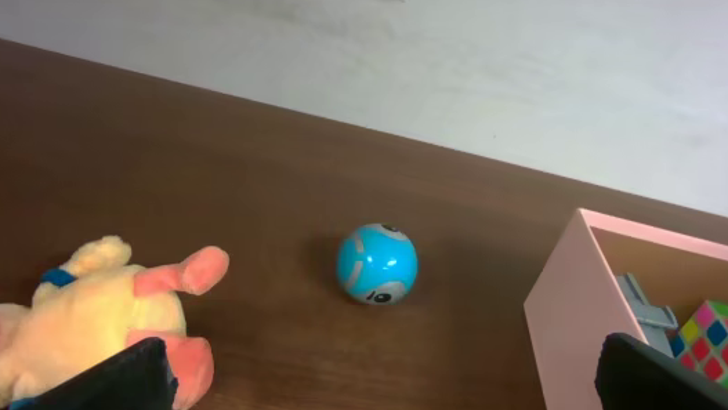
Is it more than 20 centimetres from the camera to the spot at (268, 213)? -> yes
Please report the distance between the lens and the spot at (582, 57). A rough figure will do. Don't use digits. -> fifty-four centimetres
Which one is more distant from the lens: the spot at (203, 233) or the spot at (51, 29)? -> the spot at (51, 29)
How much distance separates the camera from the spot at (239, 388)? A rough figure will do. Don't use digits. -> twenty-seven centimetres
